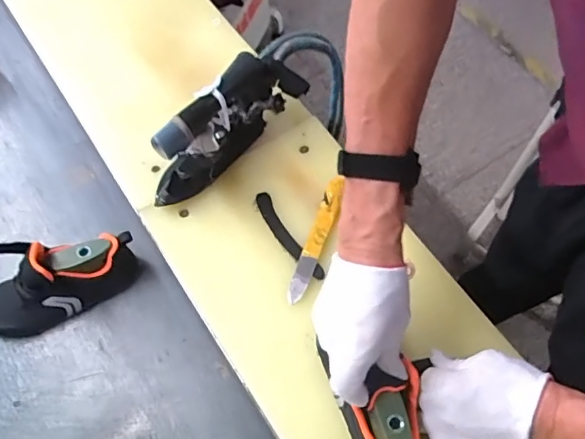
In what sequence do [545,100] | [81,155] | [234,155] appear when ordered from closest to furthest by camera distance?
[234,155] → [81,155] → [545,100]

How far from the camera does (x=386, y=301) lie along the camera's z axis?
417 millimetres

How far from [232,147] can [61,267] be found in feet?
0.819

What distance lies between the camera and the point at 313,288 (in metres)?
0.574

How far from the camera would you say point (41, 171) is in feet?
2.423

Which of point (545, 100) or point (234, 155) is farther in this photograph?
point (545, 100)

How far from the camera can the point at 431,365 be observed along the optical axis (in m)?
0.464

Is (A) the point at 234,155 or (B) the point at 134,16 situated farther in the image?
(B) the point at 134,16

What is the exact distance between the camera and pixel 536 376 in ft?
1.313

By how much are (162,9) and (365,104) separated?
0.533 meters

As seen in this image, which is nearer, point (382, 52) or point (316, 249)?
point (382, 52)

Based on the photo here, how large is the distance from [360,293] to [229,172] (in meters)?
0.290

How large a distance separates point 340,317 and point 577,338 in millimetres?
307

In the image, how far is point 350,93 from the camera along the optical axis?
40.9 cm

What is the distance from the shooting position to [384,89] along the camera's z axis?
0.386 m

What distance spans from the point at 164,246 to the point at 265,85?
9.35 inches

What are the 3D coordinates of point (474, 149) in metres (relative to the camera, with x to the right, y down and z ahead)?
(0.577, -0.219, 1.557)

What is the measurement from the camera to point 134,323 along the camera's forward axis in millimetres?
625

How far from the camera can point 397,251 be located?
42.3cm

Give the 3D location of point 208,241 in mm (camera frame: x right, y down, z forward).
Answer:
(-102, 28, 606)

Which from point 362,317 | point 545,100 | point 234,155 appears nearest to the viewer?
point 362,317

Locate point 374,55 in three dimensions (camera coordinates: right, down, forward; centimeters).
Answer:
(6.2, -12.3, 37.9)

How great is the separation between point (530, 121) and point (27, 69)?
1.429 meters
